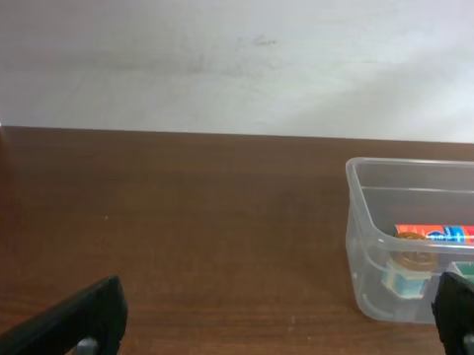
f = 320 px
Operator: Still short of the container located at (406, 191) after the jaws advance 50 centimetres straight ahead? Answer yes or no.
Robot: No.
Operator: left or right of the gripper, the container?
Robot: Right.
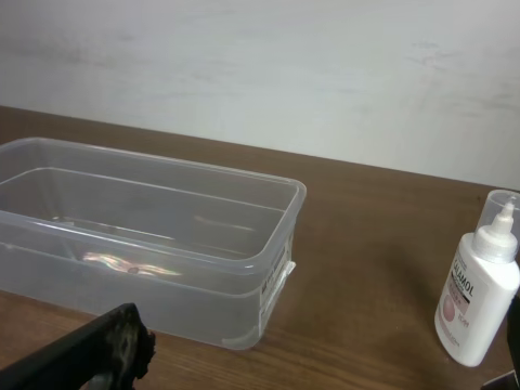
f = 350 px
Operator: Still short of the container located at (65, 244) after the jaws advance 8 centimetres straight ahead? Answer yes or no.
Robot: Yes.
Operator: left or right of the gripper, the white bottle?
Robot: Right.
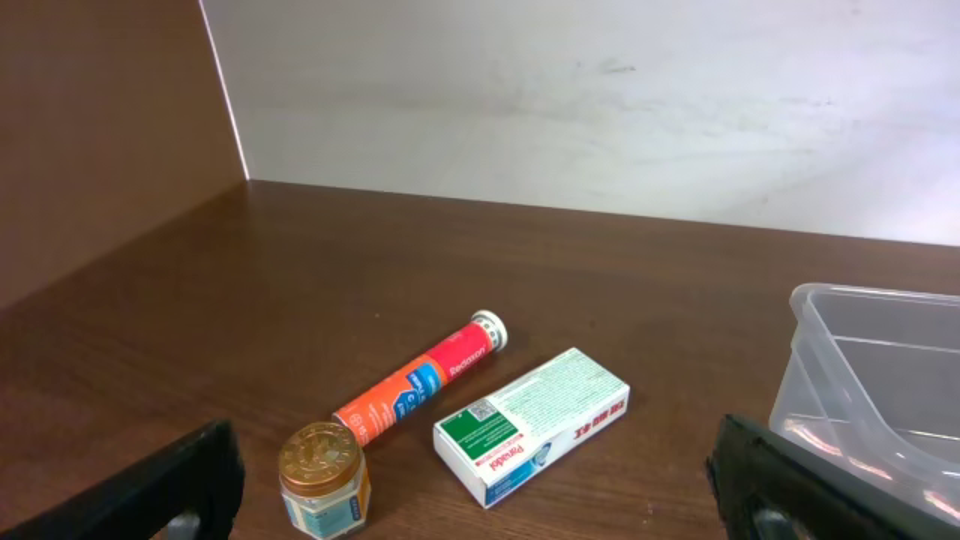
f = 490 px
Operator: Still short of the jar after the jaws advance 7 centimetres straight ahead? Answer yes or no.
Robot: Yes.
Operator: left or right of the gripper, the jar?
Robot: Left.
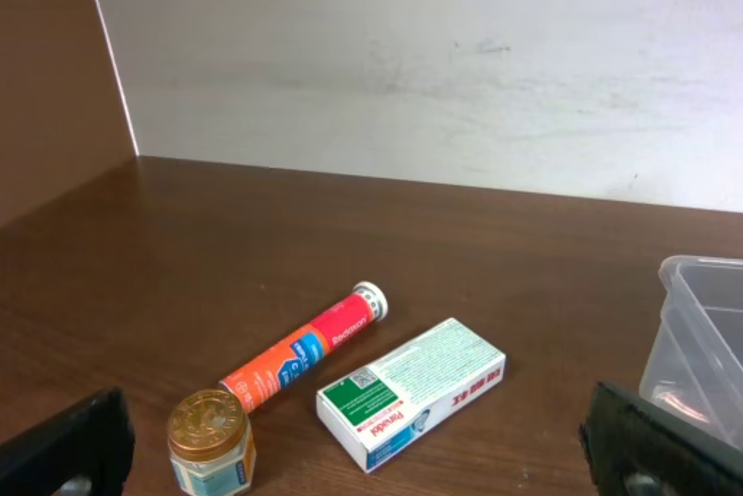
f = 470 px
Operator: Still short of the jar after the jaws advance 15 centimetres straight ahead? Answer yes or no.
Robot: No.
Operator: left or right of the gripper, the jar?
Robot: Left.
